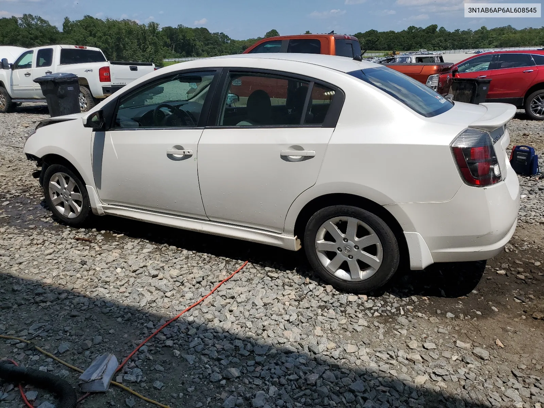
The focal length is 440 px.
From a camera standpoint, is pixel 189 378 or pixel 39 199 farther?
pixel 39 199

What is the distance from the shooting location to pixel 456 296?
353cm

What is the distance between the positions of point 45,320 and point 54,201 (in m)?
2.04

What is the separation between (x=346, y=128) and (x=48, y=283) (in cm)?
289

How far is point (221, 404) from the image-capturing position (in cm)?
254

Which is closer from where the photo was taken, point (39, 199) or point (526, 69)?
point (39, 199)

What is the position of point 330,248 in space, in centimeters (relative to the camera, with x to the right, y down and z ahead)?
(47, 36, 352)

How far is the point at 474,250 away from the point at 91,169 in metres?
3.61

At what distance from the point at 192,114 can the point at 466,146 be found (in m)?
2.27

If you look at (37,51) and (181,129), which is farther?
(37,51)

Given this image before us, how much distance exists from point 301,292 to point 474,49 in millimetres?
64774

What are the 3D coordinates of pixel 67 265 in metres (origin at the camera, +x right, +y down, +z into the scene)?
(-1.95, 0.59, 4.20)

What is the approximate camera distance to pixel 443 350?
293 cm

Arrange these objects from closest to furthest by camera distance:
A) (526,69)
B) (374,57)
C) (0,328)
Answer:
(0,328) < (526,69) < (374,57)

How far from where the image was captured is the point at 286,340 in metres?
3.09

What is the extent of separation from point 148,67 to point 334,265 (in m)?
11.7

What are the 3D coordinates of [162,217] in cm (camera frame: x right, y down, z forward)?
(-105, 13, 424)

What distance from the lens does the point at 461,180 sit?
9.68 ft

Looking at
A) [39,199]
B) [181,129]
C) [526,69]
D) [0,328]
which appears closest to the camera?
[0,328]

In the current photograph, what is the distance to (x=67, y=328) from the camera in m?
3.23

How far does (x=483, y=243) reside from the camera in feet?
10.1

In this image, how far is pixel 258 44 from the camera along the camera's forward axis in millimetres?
10648

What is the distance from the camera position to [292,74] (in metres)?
3.54
